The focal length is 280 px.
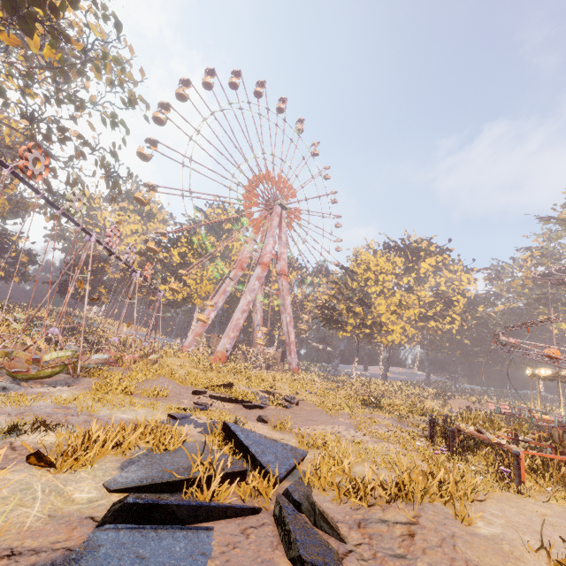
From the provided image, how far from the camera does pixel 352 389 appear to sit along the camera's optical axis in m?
35.1

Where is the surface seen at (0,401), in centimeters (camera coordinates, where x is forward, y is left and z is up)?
(650, 649, -273)

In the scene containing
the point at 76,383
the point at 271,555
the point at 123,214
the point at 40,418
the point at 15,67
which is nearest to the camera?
the point at 271,555

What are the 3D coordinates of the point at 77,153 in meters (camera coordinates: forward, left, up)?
(14.41, 10.47, 6.60)

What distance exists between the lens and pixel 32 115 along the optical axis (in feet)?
67.3

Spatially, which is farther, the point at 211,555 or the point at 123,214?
the point at 123,214

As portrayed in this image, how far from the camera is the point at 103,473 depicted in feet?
13.5

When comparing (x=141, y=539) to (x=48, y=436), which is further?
(x=48, y=436)

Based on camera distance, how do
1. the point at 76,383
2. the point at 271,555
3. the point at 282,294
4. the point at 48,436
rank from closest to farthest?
1. the point at 271,555
2. the point at 48,436
3. the point at 76,383
4. the point at 282,294

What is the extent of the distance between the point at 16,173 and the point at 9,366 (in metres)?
6.28

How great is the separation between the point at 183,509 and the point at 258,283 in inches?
1462

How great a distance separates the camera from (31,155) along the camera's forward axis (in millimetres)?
9055

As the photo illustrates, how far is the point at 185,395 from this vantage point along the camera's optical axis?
11859 mm

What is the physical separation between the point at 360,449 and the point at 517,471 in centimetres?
303

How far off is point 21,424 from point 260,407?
7893mm

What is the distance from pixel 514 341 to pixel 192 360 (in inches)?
1002

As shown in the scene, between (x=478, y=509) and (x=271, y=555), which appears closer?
(x=271, y=555)

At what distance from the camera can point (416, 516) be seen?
3824 millimetres

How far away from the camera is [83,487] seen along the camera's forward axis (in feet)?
12.0

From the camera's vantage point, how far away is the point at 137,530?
9.50 ft

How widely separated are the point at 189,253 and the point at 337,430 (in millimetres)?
41499

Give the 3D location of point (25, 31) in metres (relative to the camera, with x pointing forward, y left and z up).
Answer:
(12.96, 11.81, 11.52)

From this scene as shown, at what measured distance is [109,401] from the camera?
26.9ft
